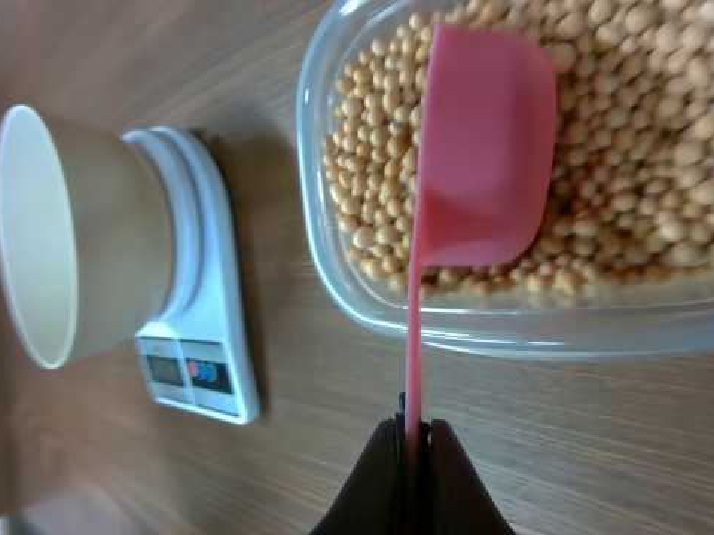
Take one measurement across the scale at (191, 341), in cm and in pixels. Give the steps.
Real span ≈ 21.5 cm
Edges: (161, 126), (203, 413)
Apparent span = √((203 - 161)² + (413 - 126)²) = 290 px
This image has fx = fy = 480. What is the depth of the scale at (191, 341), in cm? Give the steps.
Depth = focal length · real span / apparent span = 480 · 21.5 / 290 = 35.6 cm
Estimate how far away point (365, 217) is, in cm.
17.8
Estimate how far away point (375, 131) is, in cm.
17.2
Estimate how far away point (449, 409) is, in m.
0.236
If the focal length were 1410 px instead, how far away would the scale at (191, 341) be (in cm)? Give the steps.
Depth = focal length · real span / apparent span = 1410 · 21.5 / 290 = 104.5 cm
